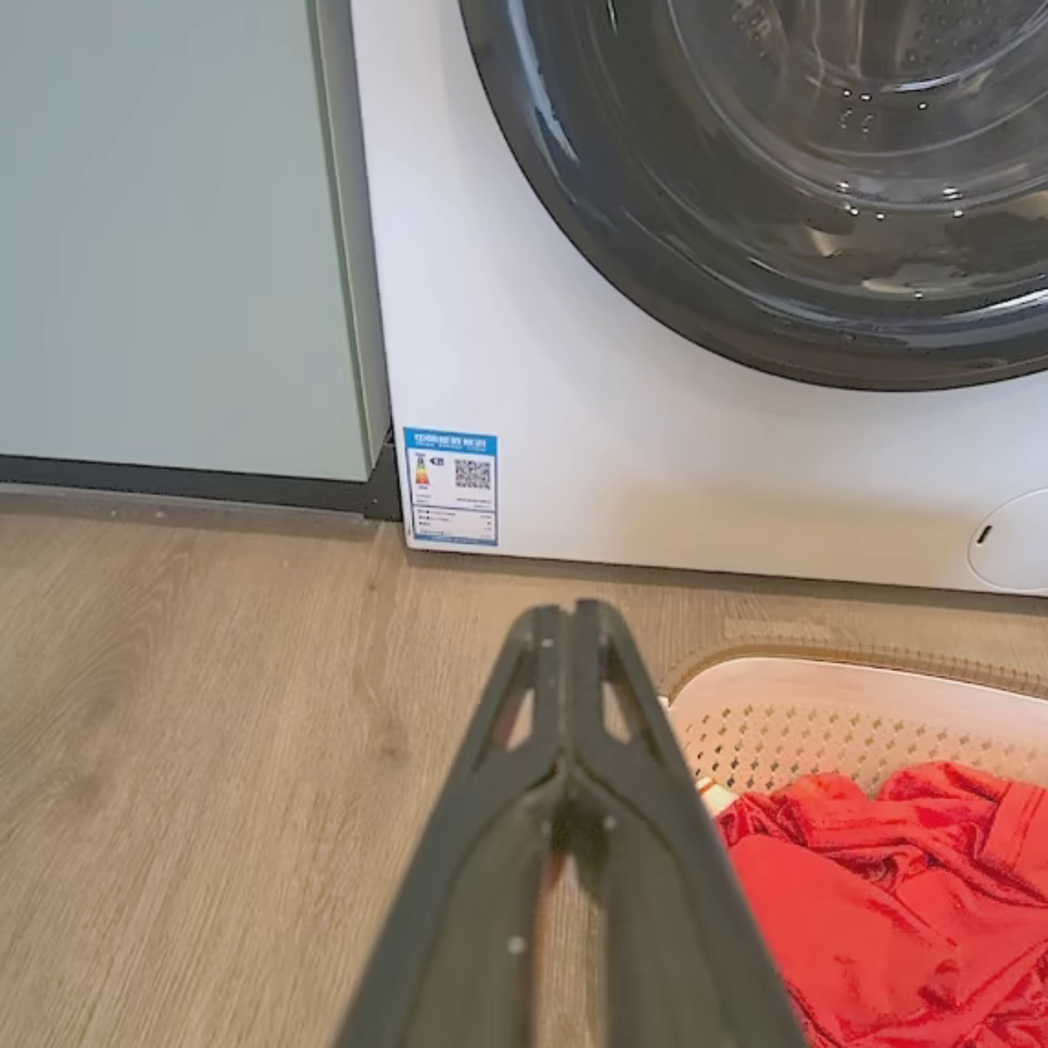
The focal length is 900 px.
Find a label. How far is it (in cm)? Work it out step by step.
Position in the image: (446, 457)
Edges: (405, 487), (495, 487)
Size in the image = 495 - 405 = 90 px
Actual size ≈ 6.8 cm
Depth = focal length × actual size / size in the image = 900 × 6.8 / 90 = 68.0 cm
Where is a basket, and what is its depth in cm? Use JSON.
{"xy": [781, 709], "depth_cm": 52.5}
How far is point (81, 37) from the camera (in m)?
0.477
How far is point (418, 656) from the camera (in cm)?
68.1
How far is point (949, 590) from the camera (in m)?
0.761
